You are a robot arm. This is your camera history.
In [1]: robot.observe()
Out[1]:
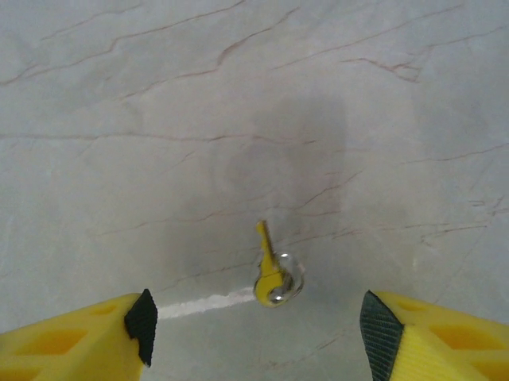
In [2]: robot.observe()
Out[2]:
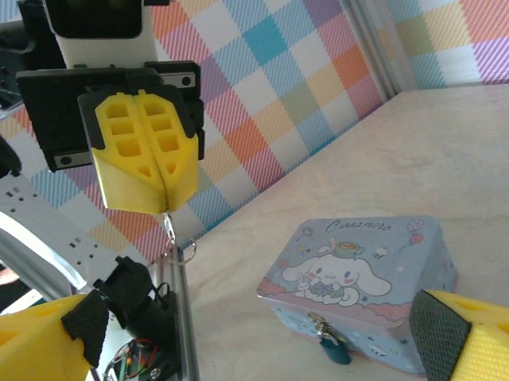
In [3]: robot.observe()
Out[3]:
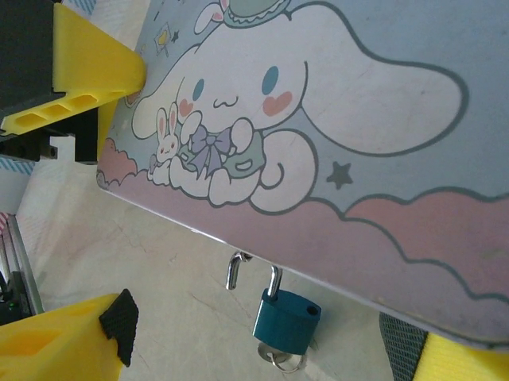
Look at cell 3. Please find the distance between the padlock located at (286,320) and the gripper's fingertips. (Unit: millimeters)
about 42 mm
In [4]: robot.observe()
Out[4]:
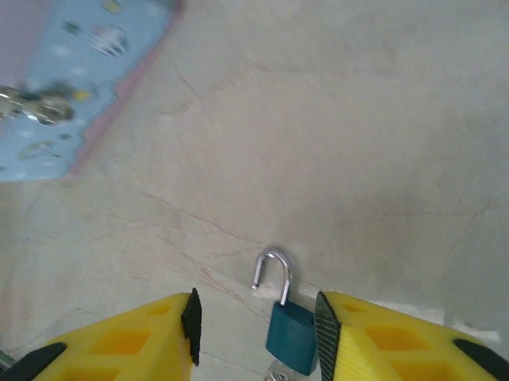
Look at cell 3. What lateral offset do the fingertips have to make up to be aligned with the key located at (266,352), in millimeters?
6 mm to the right
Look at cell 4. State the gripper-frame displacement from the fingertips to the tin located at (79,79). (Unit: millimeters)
92 mm to the left, 53 mm up, 105 mm forward
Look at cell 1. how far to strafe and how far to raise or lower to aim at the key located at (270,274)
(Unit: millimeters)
5 mm to the right, 1 mm up
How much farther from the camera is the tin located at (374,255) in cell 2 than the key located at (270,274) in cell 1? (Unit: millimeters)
201 mm
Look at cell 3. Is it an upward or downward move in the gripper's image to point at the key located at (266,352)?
down
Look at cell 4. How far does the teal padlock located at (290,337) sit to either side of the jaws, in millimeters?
16 mm to the right
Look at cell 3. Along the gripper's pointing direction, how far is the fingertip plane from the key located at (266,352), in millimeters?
about 33 mm
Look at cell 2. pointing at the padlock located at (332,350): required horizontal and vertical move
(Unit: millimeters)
79 mm to the right, 206 mm down
